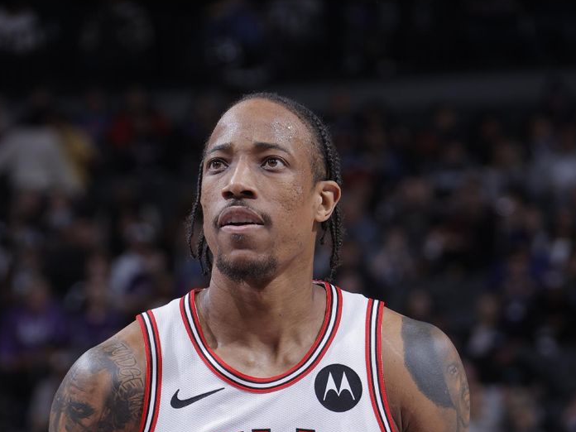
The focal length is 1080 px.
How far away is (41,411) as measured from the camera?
873 cm

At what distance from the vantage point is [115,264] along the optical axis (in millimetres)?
9715

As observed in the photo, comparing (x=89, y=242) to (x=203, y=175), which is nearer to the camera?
(x=203, y=175)

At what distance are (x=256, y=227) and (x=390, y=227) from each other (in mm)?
6988

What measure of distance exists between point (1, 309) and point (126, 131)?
2527 mm

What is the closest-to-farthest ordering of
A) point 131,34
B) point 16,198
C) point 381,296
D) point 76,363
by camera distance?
point 76,363 → point 381,296 → point 16,198 → point 131,34

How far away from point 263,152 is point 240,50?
8964 millimetres

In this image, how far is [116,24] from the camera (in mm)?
12453

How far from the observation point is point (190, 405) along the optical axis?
2.93 m

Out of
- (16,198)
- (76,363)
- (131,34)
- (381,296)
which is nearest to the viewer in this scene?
(76,363)

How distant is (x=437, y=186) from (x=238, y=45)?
283cm

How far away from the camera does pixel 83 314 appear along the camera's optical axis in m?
9.00

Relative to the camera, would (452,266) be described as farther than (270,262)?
Yes

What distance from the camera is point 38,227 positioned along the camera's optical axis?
10.4 metres

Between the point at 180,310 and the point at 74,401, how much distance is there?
1.40 ft

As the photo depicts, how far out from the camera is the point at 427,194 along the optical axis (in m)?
10.2

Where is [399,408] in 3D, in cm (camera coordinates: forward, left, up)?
(300, -31, -53)

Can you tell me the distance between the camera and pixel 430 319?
27.1ft

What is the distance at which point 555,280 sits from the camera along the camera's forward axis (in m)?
9.06

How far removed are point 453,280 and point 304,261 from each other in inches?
253

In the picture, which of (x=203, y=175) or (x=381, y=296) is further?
(x=381, y=296)

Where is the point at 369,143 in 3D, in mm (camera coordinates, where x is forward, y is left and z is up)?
(10829, -816, 725)

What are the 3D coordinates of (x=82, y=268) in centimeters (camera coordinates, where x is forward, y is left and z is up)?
(977, 186, -47)
